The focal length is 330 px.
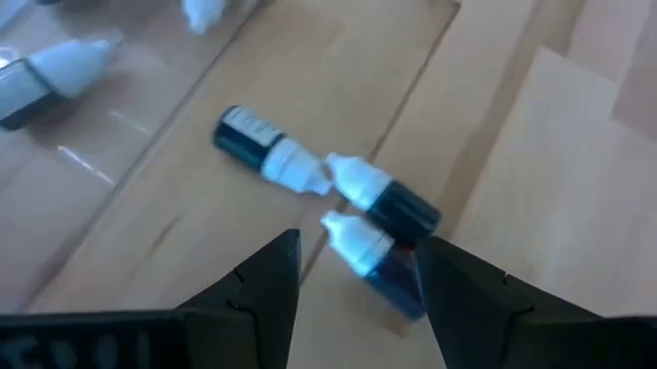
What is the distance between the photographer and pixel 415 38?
0.16m

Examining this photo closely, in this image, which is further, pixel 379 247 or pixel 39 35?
pixel 39 35

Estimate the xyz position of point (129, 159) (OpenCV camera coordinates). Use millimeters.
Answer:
(-82, -11, 134)

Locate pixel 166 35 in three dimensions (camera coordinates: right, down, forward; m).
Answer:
(-0.075, -0.069, 0.150)

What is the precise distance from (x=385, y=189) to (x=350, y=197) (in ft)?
0.04

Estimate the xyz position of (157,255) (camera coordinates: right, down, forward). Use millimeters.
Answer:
(-66, 26, 125)

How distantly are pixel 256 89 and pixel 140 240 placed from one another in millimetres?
78

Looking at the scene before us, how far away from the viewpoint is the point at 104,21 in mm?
149

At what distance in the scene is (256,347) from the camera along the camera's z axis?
5.8 cm

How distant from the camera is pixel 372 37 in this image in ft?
0.52

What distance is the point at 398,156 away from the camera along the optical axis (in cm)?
14.3

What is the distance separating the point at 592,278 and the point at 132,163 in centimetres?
19.3

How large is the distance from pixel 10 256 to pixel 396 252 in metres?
0.14

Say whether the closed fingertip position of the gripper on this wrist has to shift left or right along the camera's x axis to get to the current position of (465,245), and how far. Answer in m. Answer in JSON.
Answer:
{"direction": "right", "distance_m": 0.044}

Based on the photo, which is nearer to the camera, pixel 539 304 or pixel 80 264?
pixel 539 304

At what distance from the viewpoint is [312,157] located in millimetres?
127

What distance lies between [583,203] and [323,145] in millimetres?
115

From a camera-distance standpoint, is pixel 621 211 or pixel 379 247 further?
pixel 621 211

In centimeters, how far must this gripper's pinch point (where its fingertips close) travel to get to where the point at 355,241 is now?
1.0

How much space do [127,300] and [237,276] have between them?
77 mm

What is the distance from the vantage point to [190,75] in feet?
0.48

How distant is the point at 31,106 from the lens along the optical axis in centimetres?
12.4

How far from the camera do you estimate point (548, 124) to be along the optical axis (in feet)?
0.50

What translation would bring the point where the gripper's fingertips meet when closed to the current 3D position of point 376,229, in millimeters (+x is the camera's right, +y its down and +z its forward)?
(6, -4, 12)

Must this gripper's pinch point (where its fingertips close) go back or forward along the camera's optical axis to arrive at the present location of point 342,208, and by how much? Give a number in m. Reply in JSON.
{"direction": "forward", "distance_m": 0.025}

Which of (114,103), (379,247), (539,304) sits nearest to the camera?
(539,304)

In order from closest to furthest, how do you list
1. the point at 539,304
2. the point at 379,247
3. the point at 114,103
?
the point at 539,304 → the point at 379,247 → the point at 114,103
